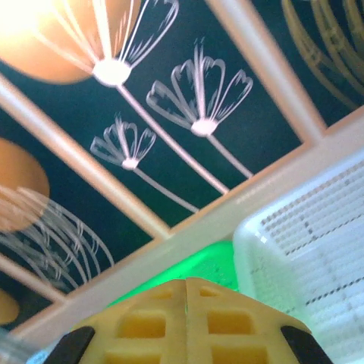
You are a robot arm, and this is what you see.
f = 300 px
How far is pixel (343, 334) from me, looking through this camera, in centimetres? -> 37.4 cm.
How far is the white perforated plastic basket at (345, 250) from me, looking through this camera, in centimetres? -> 44.7 cm.
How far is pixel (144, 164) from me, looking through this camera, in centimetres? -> 54.7 cm.
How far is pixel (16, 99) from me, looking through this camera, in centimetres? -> 48.4 cm.
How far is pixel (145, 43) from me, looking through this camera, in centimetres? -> 44.1 cm.
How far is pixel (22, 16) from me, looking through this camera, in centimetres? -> 42.2 cm.
